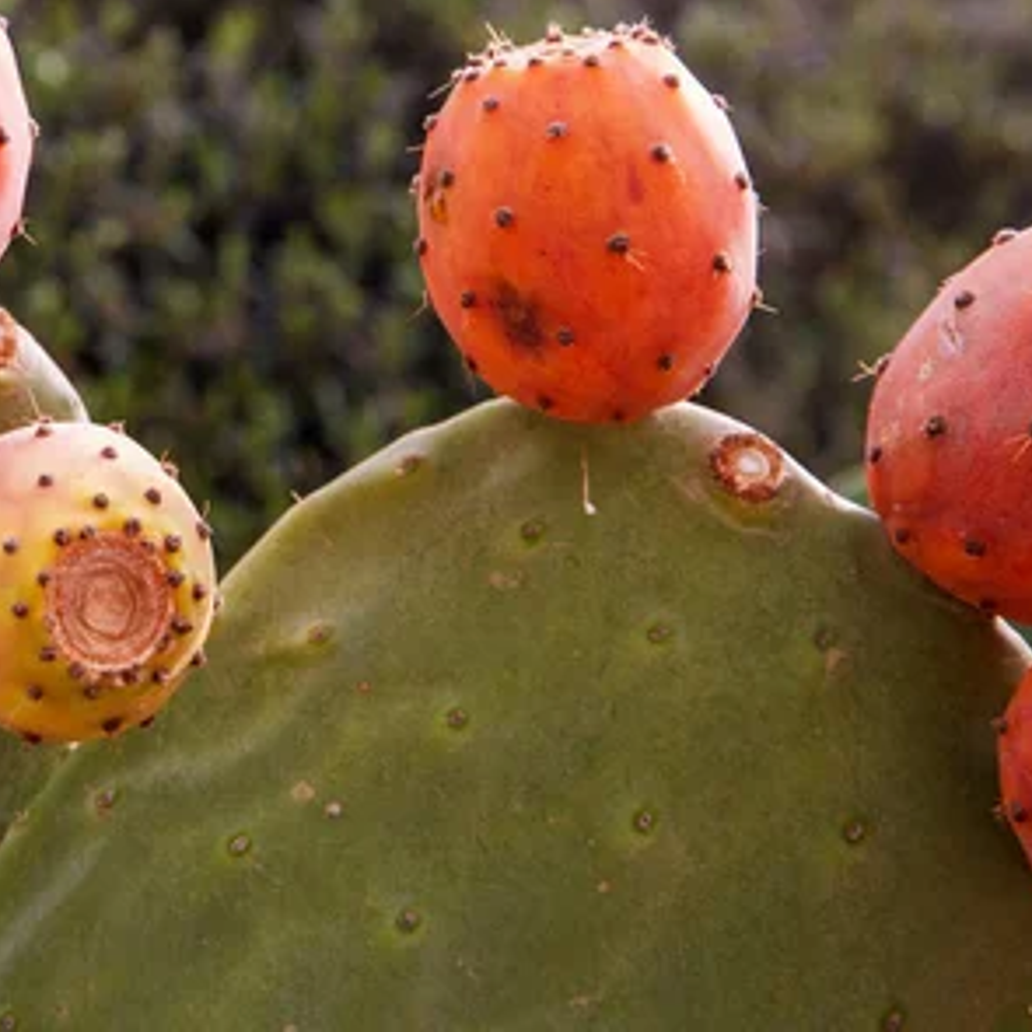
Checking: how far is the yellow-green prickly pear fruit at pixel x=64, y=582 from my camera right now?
Around 17 in.
